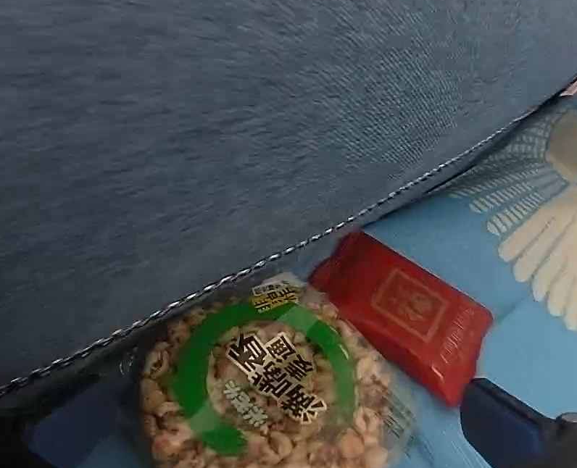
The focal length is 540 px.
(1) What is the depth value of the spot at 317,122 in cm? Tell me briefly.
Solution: It's about 9 centimetres away.
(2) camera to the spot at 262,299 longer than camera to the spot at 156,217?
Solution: Yes.
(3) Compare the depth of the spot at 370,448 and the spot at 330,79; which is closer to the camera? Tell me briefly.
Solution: The spot at 330,79 sits closer.
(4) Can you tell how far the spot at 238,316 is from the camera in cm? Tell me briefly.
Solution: The spot at 238,316 sits about 16 centimetres away.
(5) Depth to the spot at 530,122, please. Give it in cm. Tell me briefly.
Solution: Around 31 centimetres.
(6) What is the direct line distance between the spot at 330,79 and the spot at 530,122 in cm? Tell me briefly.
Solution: Best guess: 27 centimetres.
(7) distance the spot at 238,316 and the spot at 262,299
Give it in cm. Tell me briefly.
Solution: Somewhere around 1 centimetre.
